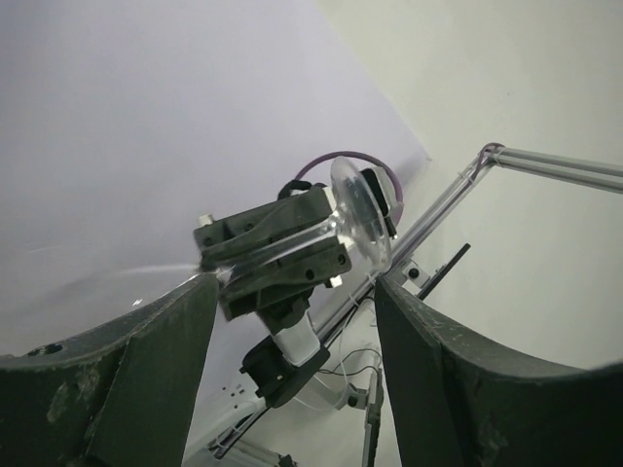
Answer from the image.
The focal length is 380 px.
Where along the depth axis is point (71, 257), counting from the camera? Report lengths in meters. 0.693 meters
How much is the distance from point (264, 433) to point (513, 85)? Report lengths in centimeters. 114.1 centimeters
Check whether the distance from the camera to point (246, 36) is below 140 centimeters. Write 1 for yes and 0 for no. 1
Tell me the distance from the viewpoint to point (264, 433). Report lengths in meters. 1.065 meters
